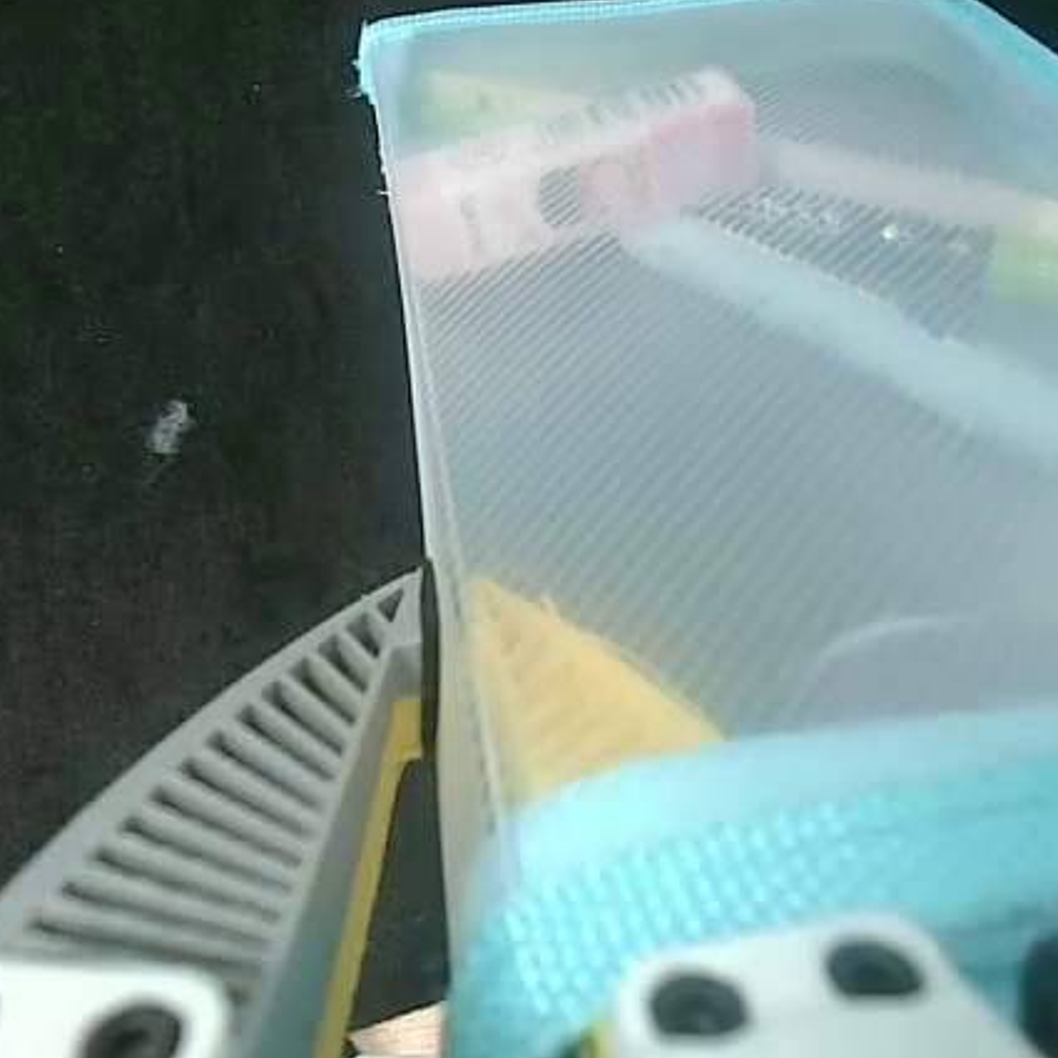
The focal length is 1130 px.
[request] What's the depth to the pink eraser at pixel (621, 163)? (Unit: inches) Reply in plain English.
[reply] Relative to the camera, the pink eraser at pixel (621, 163) sits at a depth of 8.6 inches.
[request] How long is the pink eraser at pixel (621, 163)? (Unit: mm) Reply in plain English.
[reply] A ruler laid along the pink eraser at pixel (621, 163) would read about 72 millimeters.
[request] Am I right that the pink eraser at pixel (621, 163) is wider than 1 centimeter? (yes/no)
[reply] Yes.
